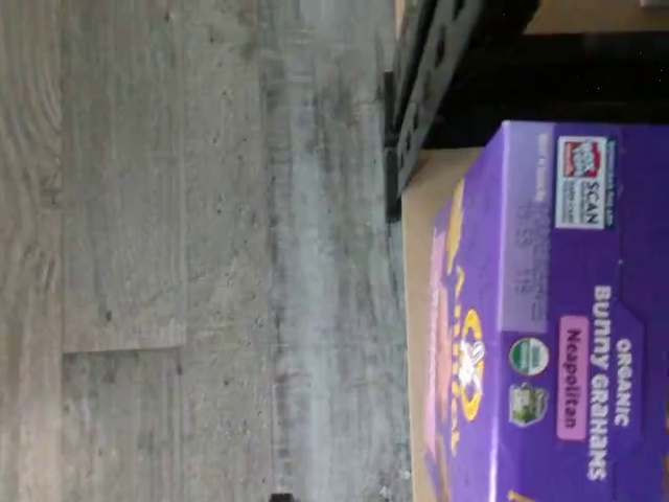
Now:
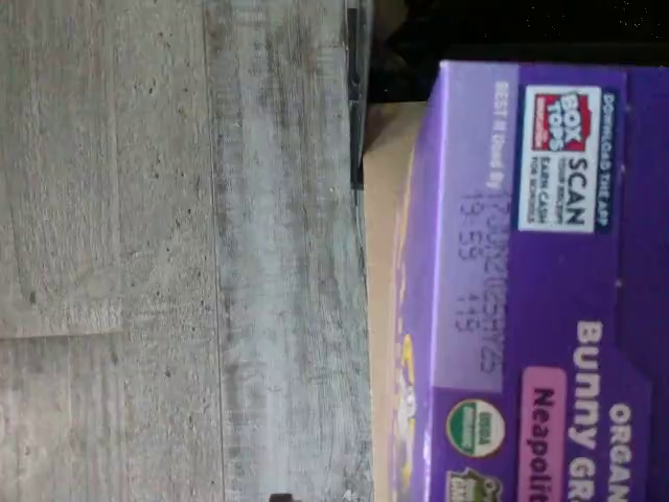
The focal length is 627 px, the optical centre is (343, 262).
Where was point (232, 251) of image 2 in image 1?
[282, 276]
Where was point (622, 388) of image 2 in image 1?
[625, 329]
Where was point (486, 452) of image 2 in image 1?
[537, 372]
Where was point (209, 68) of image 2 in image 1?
[264, 121]
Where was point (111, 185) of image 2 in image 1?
[179, 219]
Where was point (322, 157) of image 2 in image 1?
[360, 195]
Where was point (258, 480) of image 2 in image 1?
[304, 479]
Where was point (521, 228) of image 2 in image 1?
[557, 226]
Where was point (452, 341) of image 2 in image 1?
[513, 300]
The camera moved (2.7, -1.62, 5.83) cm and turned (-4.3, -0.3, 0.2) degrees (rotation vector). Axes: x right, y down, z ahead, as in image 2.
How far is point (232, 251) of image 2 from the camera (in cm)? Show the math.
Same point in image 1: (282, 276)
Lens distortion: small
Without the rotation = (282, 276) rotated by (4.3, 0.3, -0.2) degrees = (285, 229)
Shift in x = 285 − 232 = 53 px
Pixels from centre = 285 − 343 = -58 px
Depth = (focal length × move right − pixels from centre × move ahead) / shift = (627 × 2.7 − (-58) × 5.83) / 53 = (1692.9 − (-338.14)) / 53 = 2031.04 / 53 = 38.3 cm
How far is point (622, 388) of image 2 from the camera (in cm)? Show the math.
Same point in image 1: (625, 329)
Lens distortion: small
Without the rotation = (625, 329) rotated by (4.3, 0.3, -0.2) degrees = (628, 281)
Shift in y = 281 − 388 = -107 px
Pixels from centre = 281 − 262 = 19 px
Depth = (focal length × move down − pixels from centre × move ahead) / shift = (627 × (-1.62) − 19 × 5.83) / (-107) = (-1015.74 − 110.77) / (-107) = -1126.51 / (-107) = 10.5 cm
